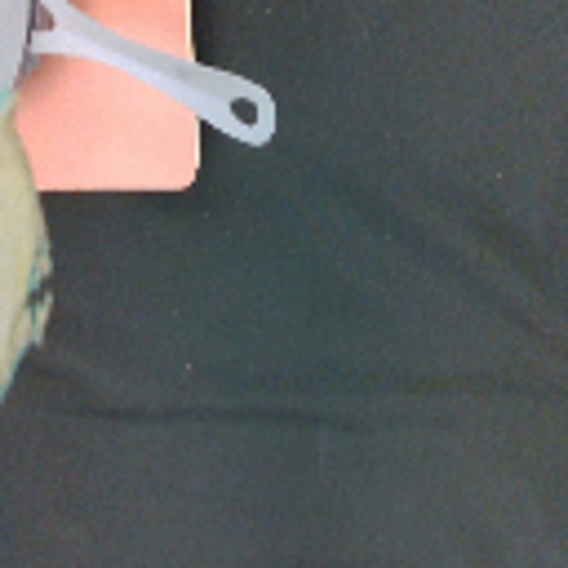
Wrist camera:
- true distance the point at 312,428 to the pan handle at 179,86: 199 millimetres
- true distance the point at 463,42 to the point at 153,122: 161 millimetres
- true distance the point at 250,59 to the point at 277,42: 15 millimetres
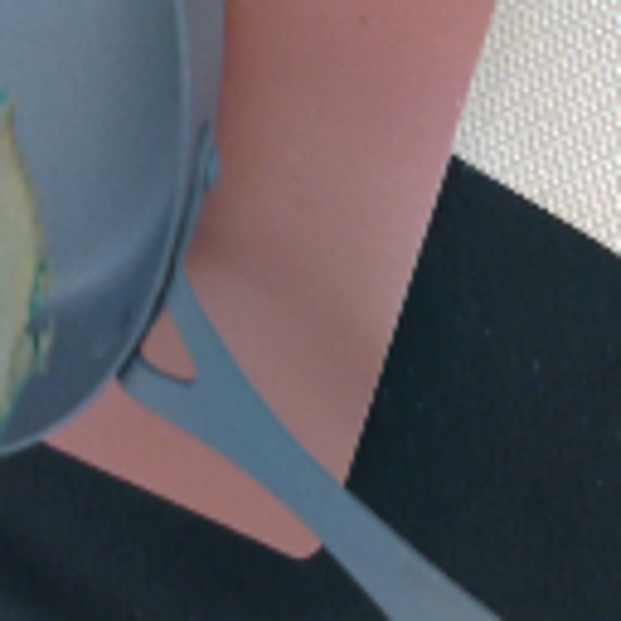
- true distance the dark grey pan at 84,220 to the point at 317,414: 71 millimetres
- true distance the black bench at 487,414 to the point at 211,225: 112 millimetres
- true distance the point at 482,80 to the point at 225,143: 86 millimetres
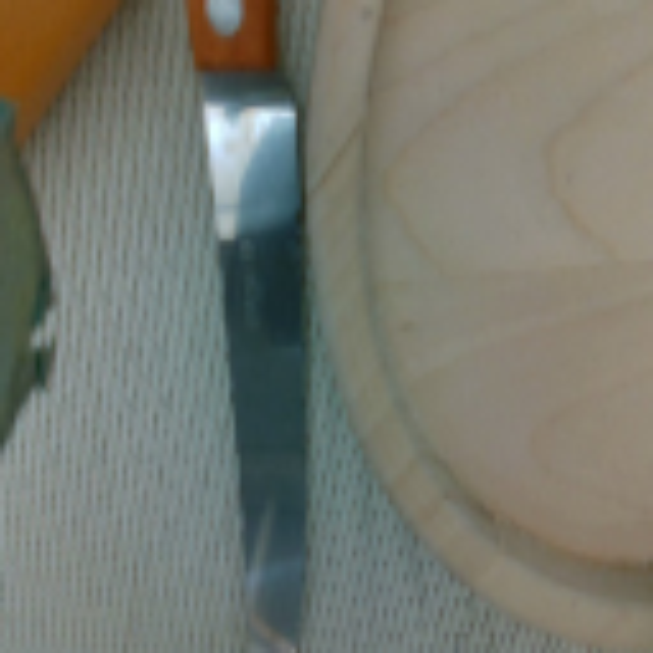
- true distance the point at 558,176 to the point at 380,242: 31 millimetres
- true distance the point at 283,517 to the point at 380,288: 44 millimetres
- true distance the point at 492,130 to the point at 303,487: 63 millimetres
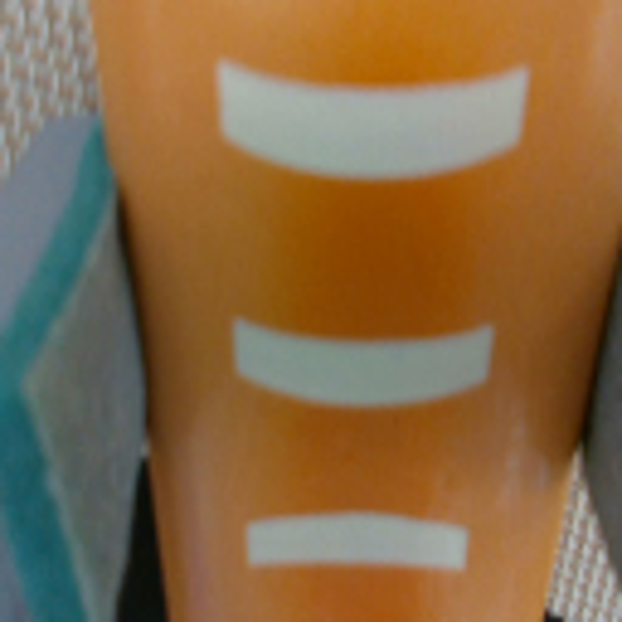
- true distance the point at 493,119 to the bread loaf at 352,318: 18 millimetres
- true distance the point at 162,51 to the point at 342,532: 41 millimetres
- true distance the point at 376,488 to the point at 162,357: 25 millimetres
